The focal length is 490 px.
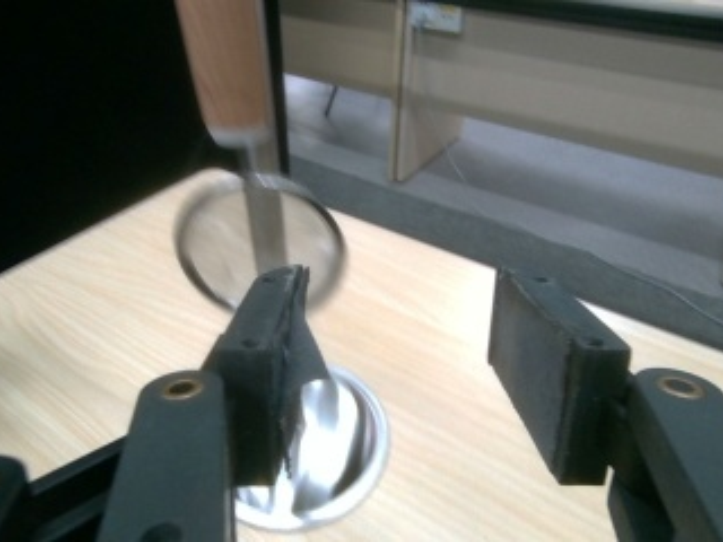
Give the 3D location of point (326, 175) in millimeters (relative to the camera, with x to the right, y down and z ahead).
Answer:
(-149, -405, 2074)

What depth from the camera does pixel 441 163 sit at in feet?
7.038

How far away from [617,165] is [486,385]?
6.731 feet

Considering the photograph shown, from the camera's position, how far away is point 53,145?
4.007 ft

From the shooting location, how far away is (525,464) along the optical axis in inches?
14.49

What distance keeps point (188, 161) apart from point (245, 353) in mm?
1664

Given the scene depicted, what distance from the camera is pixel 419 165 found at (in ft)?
6.758

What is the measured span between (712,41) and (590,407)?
3.637ft

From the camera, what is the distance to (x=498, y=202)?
6.241 feet

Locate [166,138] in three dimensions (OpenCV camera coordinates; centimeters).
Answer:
(-60.3, -40.7, 149.9)

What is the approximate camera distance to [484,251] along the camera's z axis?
1.673 m

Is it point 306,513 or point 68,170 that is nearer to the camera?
point 306,513

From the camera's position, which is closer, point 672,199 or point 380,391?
point 380,391

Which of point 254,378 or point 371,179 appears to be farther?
point 371,179

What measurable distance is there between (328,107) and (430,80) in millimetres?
1001

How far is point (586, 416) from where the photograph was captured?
0.074 metres

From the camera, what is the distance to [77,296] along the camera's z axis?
510 millimetres
